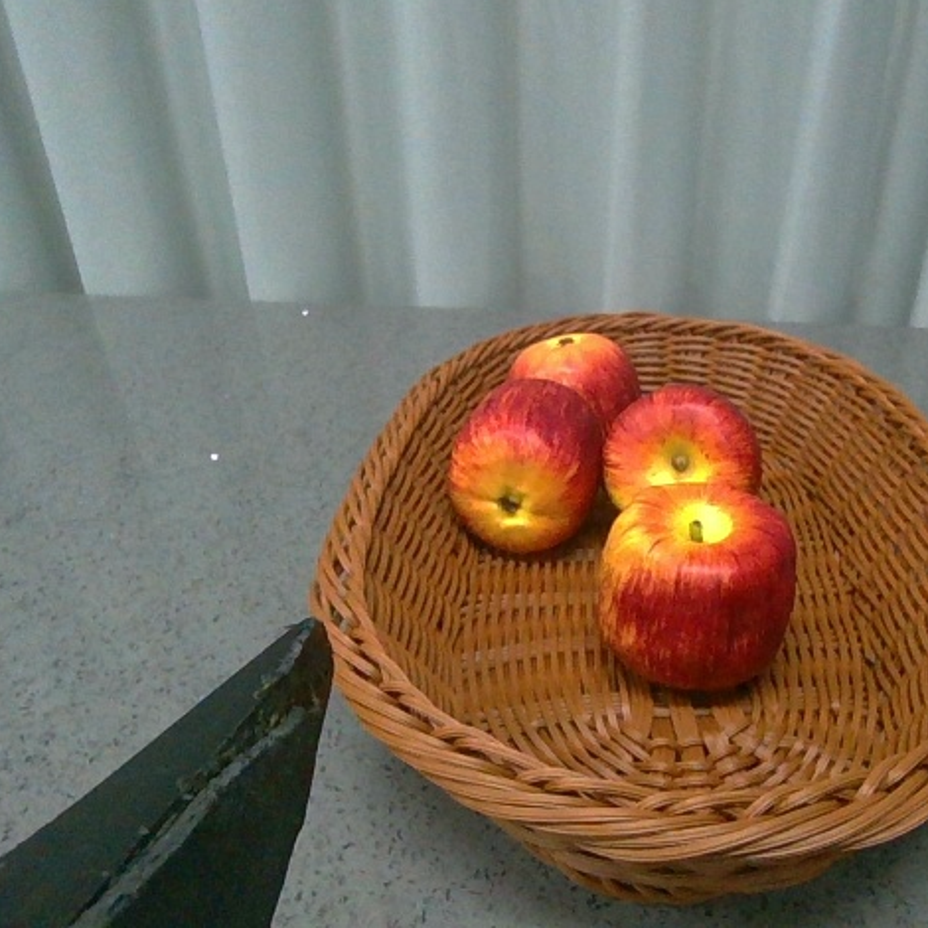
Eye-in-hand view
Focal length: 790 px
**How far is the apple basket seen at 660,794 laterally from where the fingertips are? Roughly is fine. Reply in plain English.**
To be in line with the apple basket seen at 660,794, the fingertips should slide 1 cm to the right.

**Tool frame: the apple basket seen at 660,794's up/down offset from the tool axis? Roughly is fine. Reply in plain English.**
The vertical component of the apple basket seen at 660,794's offset from the gripper axis, in the wrist image, is 9 cm down.

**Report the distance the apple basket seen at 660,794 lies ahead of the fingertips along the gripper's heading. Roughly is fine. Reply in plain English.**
The approach-axis offset between the TCP and the apple basket seen at 660,794 is 4 cm.

